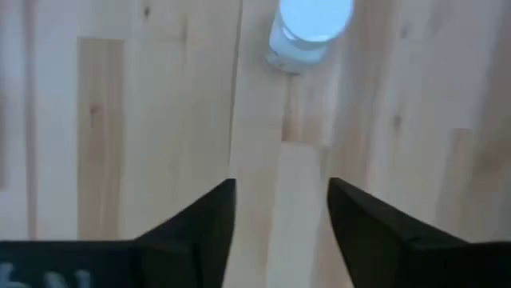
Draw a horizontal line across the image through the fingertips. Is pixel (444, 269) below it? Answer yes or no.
yes
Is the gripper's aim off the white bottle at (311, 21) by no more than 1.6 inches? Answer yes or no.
no
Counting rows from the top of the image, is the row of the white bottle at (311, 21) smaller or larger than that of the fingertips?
smaller
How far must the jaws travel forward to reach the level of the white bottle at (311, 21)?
5.1 centimeters
